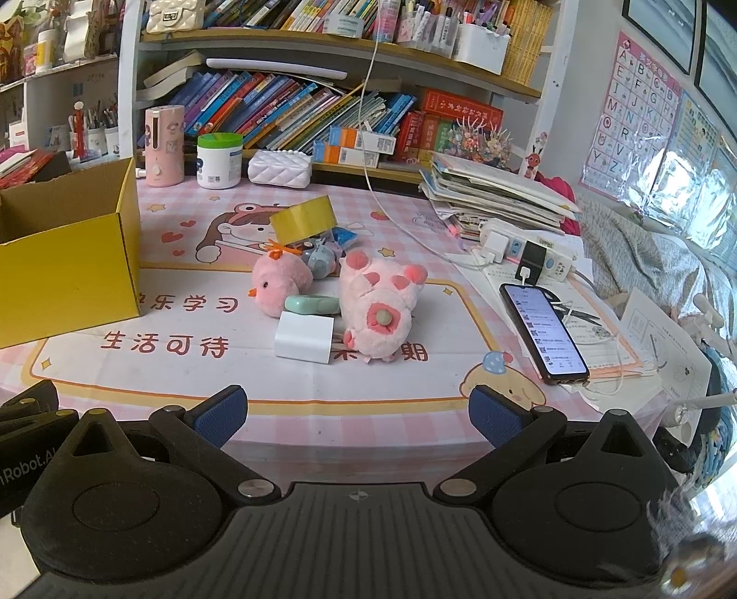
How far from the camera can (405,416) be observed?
279mm

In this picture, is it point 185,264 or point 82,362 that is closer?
point 82,362

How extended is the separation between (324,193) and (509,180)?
1.166 feet

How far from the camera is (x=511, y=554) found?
0.125ft

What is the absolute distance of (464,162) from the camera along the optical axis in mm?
611

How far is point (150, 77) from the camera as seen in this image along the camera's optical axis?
541 mm

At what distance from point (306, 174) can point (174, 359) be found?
459 millimetres

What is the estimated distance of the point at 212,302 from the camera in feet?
1.14

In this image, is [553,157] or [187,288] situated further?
[553,157]

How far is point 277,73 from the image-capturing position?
617 millimetres

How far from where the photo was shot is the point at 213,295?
0.36 meters

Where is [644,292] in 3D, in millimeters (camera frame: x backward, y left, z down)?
(-905, -1028, -47)

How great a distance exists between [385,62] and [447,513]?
90.1 centimetres

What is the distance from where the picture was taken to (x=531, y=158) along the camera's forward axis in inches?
26.96

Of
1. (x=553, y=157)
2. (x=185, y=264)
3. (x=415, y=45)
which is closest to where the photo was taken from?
(x=185, y=264)

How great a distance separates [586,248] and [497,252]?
0.65 metres

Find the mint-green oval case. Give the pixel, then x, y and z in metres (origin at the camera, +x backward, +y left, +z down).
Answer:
(311,304), at (-0.322, 0.042, -0.001)

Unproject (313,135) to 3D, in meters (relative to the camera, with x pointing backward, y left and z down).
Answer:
(-0.708, 0.096, -0.385)
